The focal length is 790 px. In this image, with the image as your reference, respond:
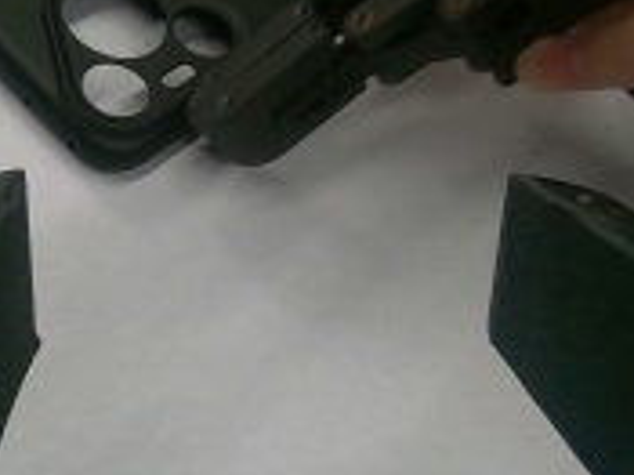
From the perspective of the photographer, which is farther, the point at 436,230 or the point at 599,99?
the point at 599,99

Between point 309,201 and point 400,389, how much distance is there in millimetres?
56

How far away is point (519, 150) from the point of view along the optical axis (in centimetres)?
26.8

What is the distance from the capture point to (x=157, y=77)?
20.2cm

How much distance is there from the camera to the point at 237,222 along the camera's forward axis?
0.680 ft

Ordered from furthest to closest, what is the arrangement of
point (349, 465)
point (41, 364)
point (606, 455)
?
point (349, 465) > point (41, 364) > point (606, 455)

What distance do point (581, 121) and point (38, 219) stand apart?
0.192 m

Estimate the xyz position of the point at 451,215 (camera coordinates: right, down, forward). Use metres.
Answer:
(0.038, -0.007, 0.241)

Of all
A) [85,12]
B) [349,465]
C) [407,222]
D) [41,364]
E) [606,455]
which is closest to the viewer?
[606,455]

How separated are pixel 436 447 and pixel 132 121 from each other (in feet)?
0.362

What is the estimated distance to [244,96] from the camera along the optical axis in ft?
0.626

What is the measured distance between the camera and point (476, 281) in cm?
23.4

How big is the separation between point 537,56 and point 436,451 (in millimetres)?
99

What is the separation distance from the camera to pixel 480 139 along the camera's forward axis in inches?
10.32

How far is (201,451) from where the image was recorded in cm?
17.5

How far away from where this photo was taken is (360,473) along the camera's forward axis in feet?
0.623

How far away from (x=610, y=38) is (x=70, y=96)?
0.127 m

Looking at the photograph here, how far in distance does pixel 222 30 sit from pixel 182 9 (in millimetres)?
13

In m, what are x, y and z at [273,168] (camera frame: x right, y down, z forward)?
(-0.013, -0.019, 0.220)

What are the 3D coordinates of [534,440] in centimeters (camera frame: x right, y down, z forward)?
(5.5, 5.2, 21.6)

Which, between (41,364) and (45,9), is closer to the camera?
(41,364)

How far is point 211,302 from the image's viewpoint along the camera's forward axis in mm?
193

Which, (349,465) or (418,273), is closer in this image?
(349,465)
